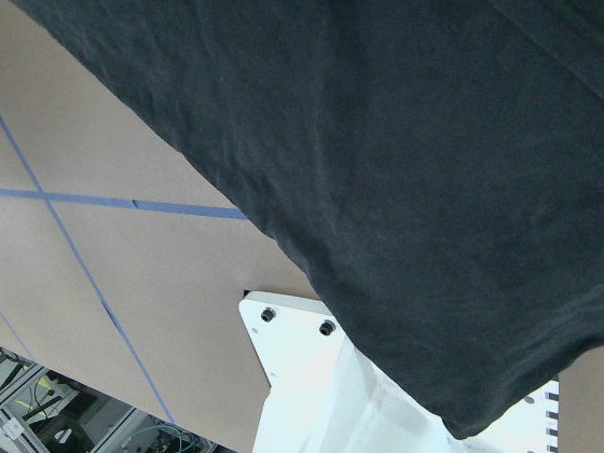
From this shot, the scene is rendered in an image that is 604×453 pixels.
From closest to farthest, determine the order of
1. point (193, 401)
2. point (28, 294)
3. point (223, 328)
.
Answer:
1. point (223, 328)
2. point (193, 401)
3. point (28, 294)

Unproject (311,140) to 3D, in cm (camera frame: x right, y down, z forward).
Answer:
(0.6, -5.3, 30.8)

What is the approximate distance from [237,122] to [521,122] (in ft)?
0.585

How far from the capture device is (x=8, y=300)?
0.857 m

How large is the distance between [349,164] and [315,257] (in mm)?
88

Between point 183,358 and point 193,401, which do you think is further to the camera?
point 193,401

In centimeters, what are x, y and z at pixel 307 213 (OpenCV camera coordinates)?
(0.4, -0.9, 34.9)

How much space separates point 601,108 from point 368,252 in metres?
0.164

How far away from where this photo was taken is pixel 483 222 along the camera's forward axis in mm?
276

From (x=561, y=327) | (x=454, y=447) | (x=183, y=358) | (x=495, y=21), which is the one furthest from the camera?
(x=183, y=358)

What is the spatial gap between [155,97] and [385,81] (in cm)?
18.1

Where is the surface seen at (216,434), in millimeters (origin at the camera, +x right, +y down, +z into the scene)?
(-118, 287, 699)

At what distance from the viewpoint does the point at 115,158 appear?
453 mm

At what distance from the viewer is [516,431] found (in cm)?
37.7

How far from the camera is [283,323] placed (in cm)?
43.5

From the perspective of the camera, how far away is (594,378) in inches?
12.30

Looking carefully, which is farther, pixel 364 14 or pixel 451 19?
pixel 364 14

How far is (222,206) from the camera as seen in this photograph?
1.351 feet

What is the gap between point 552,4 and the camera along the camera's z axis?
0.199 metres

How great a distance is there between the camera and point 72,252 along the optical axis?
61.2 centimetres

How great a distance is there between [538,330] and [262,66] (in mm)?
230

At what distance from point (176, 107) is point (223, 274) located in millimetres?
171

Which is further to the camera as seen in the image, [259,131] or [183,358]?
[183,358]
